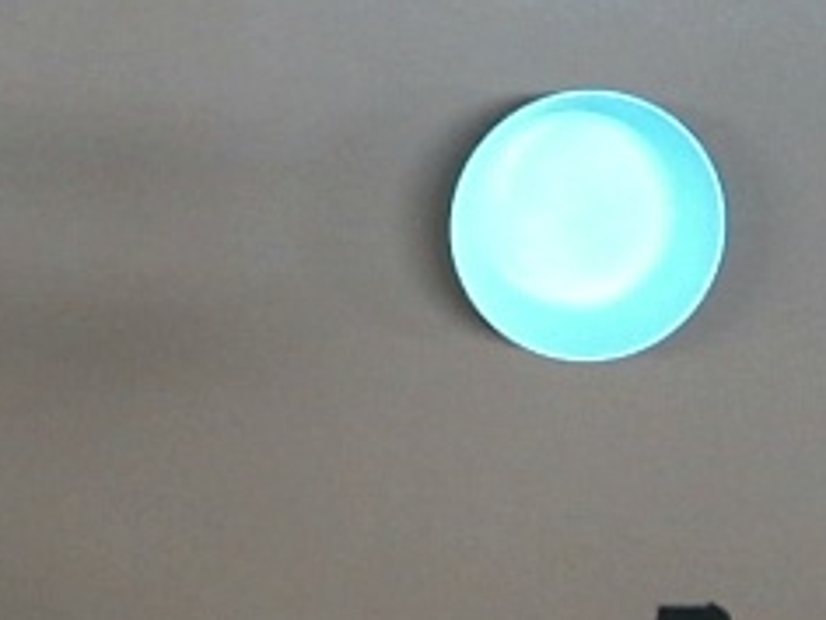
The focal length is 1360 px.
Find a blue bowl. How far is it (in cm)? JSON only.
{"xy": [589, 229], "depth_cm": 62.5}
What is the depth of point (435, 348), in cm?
63.8
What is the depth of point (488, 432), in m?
0.642
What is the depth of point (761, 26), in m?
0.619
